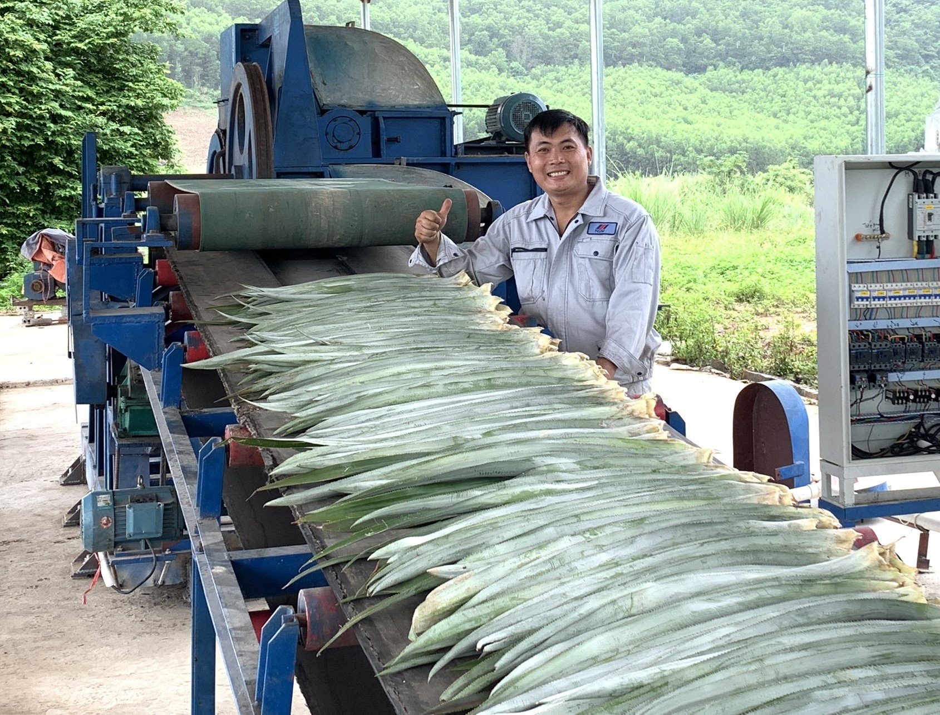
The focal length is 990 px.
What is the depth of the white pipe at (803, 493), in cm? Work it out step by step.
Edge pixels: (792, 496), (821, 488)
Real span: about 12.8 cm
Apparent span = sqrt((821 - 792)^2 + (496 - 488)^2) = 30 px
Depth = focal length * real span / apparent span = 990 * 12.8 / 30 = 422.4 cm
